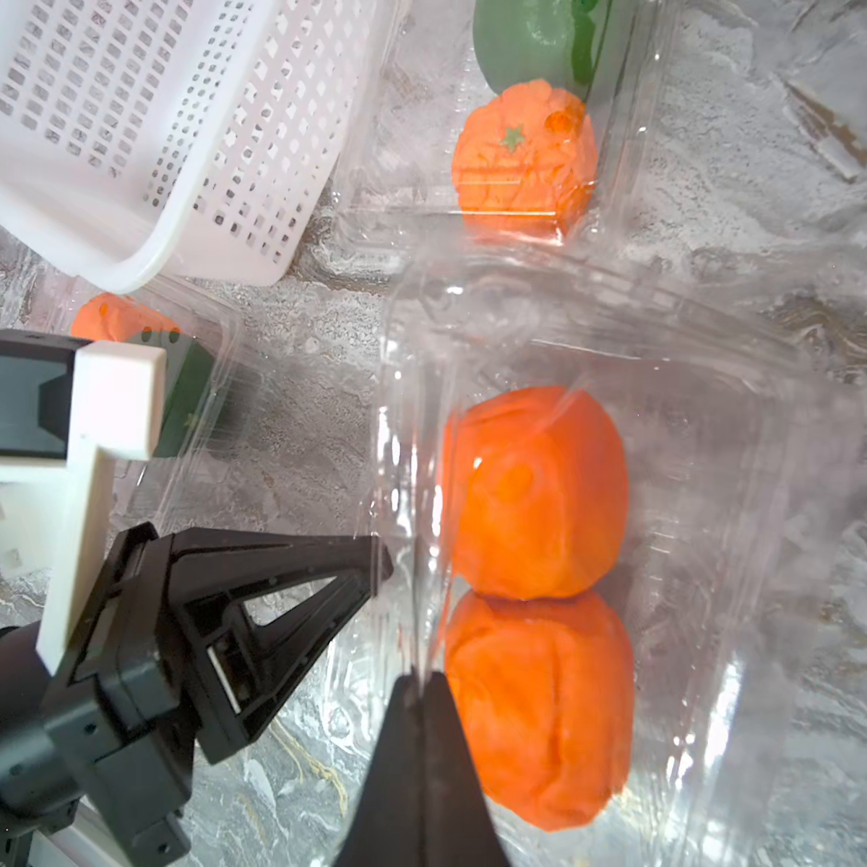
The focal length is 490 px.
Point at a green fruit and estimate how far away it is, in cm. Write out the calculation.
Location: (536, 40)
Edge pixels: (475, 49), (600, 49)
Apparent span = 600 - 475 = 125 px
True span ≈ 5.5 cm
Distance = focal length * true span / apparent span = 490 * 5.5 / 125 = 21.6 cm
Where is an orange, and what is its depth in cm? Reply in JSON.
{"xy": [536, 477], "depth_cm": 16.2}
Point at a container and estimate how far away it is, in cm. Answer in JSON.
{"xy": [150, 128], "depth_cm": 39.0}
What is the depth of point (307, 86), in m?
0.252
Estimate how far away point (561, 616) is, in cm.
16.1
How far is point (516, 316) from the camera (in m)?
0.245
